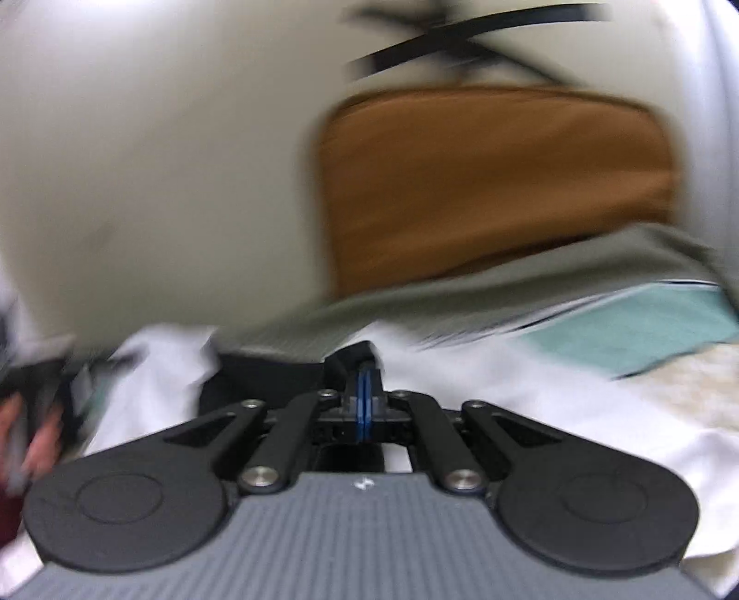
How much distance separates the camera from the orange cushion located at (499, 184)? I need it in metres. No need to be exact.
0.25
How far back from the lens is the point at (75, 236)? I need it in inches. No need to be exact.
16
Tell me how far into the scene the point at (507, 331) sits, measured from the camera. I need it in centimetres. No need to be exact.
24
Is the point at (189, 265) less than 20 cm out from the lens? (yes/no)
no
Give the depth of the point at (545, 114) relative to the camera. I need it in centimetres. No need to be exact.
21
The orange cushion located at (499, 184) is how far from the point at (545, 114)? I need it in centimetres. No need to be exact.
7
